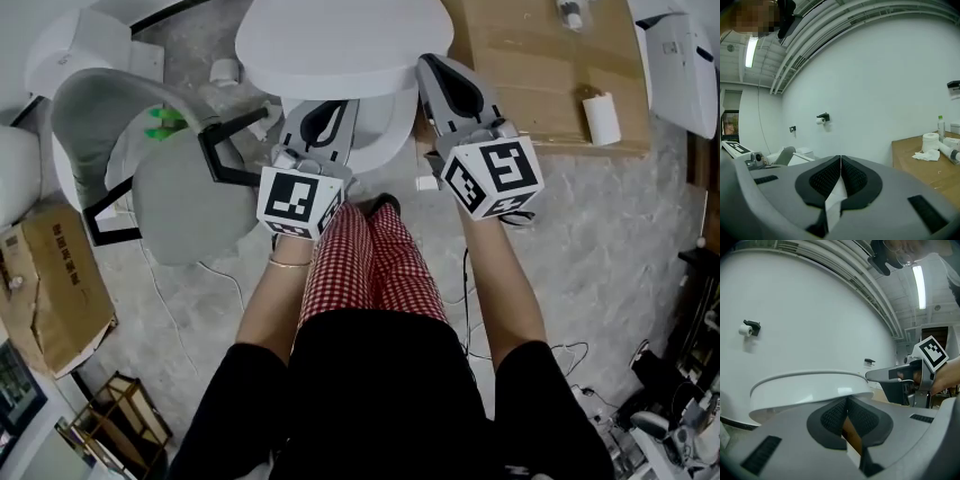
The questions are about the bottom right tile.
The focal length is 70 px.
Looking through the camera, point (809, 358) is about 74 centimetres away.
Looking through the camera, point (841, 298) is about 100 centimetres away.
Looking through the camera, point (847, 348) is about 107 centimetres away.
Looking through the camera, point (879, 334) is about 180 centimetres away.
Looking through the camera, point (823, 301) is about 82 centimetres away.
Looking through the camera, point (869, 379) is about 17 centimetres away.
